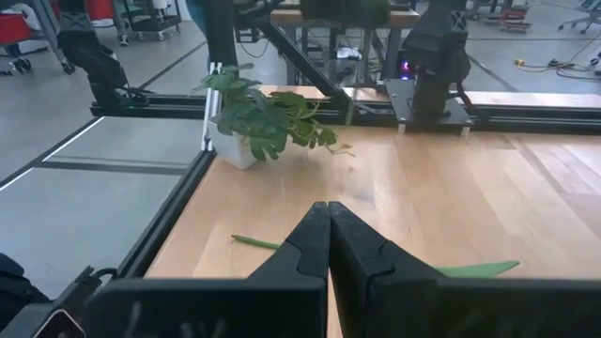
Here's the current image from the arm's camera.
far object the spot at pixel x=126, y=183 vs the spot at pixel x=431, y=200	The spot at pixel x=126, y=183.
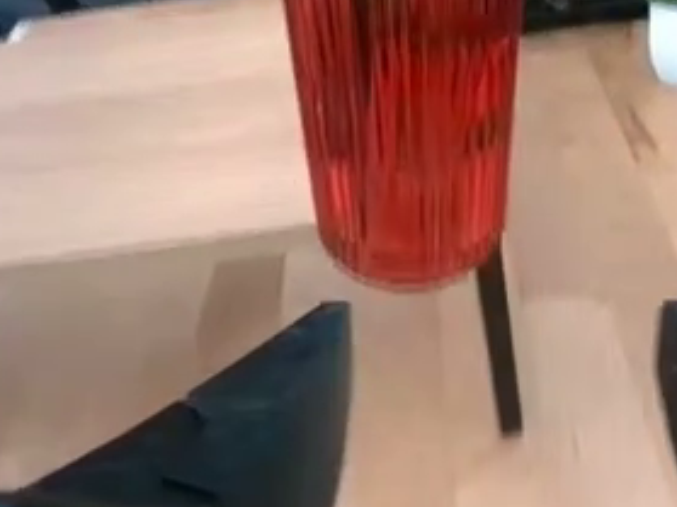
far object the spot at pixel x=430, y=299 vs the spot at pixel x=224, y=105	The spot at pixel x=430, y=299.
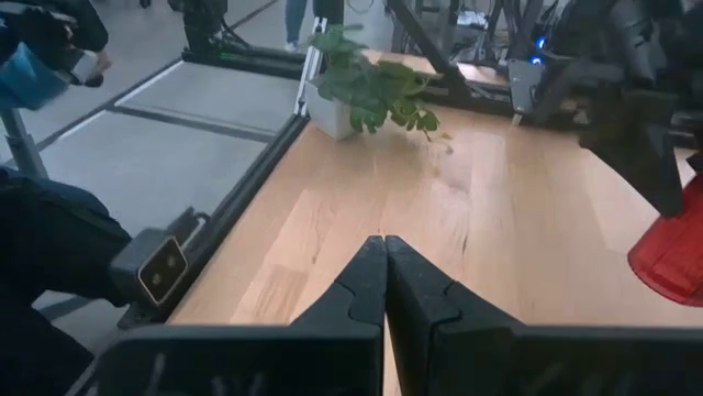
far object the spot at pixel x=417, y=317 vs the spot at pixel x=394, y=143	The spot at pixel x=394, y=143.
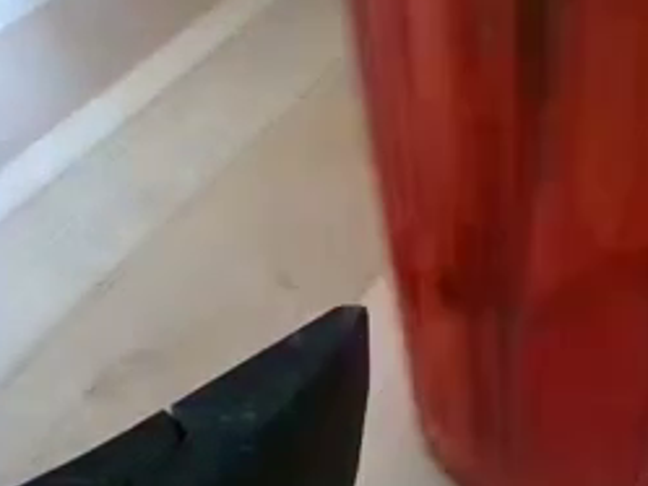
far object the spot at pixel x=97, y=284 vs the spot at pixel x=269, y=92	The spot at pixel x=269, y=92.
